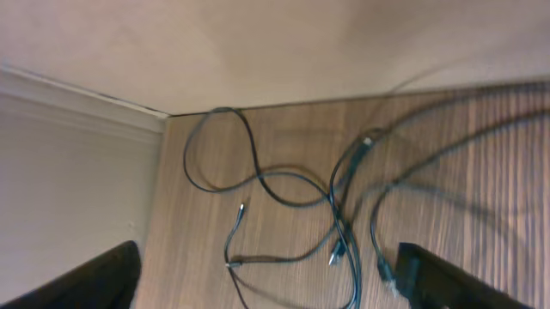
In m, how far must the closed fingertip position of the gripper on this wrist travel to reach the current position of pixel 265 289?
0.290

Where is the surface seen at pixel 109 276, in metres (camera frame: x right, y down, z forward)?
(-0.045, 0.034, 0.076)

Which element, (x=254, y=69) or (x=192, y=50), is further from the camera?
(x=254, y=69)

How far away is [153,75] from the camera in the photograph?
1.111 ft

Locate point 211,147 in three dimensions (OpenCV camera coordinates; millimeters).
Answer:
(-100, -10, 461)

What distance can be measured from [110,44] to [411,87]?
0.964 ft

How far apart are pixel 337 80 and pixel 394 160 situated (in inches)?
3.91

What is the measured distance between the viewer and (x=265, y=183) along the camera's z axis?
1.240ft

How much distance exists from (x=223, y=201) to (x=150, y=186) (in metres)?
0.219

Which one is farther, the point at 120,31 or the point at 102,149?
the point at 102,149

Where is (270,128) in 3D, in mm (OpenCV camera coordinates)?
(-3, -35, 389)

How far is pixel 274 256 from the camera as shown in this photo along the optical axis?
0.350m

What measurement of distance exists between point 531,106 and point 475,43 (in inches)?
3.32

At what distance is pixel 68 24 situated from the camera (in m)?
0.238

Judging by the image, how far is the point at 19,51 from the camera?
1.038 ft

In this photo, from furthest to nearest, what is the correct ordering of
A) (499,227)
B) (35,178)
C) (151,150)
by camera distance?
(151,150)
(35,178)
(499,227)

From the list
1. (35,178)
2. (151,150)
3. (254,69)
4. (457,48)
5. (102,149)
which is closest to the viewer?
(457,48)

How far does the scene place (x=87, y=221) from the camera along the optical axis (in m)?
0.477

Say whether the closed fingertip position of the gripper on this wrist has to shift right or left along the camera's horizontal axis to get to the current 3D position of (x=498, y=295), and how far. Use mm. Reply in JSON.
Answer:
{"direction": "right", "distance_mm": 50}

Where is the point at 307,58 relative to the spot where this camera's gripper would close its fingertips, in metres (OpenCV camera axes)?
(0.031, -0.118, 0.148)

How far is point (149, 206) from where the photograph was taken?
0.558m

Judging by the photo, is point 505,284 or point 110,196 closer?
point 505,284

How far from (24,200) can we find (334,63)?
47.8 cm

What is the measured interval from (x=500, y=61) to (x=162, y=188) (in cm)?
51.8

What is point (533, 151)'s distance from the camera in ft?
0.710

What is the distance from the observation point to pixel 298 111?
363 mm

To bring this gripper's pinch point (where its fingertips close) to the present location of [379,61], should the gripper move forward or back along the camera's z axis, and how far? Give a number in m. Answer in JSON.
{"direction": "forward", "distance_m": 0.136}
